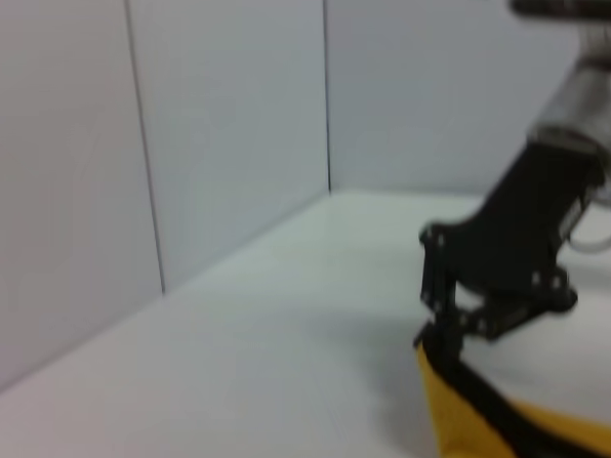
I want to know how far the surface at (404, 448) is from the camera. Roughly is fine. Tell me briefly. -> 37 centimetres.
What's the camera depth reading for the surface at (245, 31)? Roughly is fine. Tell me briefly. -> About 66 centimetres.
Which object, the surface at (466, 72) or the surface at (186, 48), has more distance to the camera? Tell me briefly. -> The surface at (466, 72) is farther.
